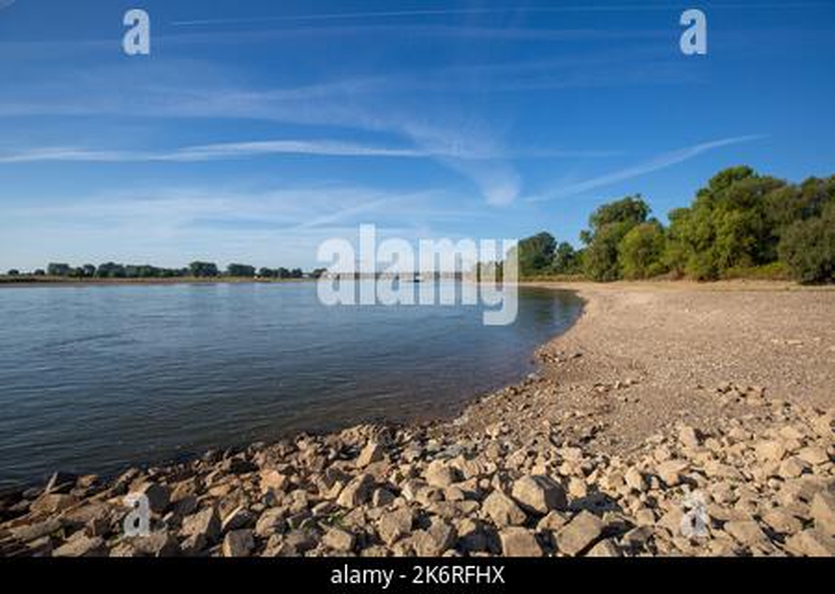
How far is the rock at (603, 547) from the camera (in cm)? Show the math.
Edges: (586, 553), (621, 553)
Actual span: about 33.2 cm
Span in pixels = 621 - 586 = 35 px
Focal length: about 410 px
Distance = focal length * actual span / span in pixels = 410 * 33.2 / 35 = 388.9 cm
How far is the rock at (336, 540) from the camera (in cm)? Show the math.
Edges: (321, 539), (355, 539)
Actual span: about 34.9 cm
Span in pixels = 355 - 321 = 34 px
Distance = focal length * actual span / span in pixels = 410 * 34.9 / 34 = 420.9 cm
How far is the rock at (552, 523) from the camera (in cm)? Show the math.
Edges: (536, 532), (568, 513)
Actual span: about 39.7 cm
Span in pixels = sqrt((568 - 536)^2 + (532 - 513)^2) = 37 px
Distance = focal length * actual span / span in pixels = 410 * 39.7 / 37 = 439.9 cm
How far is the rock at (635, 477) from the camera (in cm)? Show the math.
Edges: (630, 467), (640, 491)
Actual span: about 34.6 cm
Span in pixels = sqrt((640 - 630)^2 + (491 - 467)^2) = 26 px
Distance = focal length * actual span / span in pixels = 410 * 34.6 / 26 = 545.6 cm
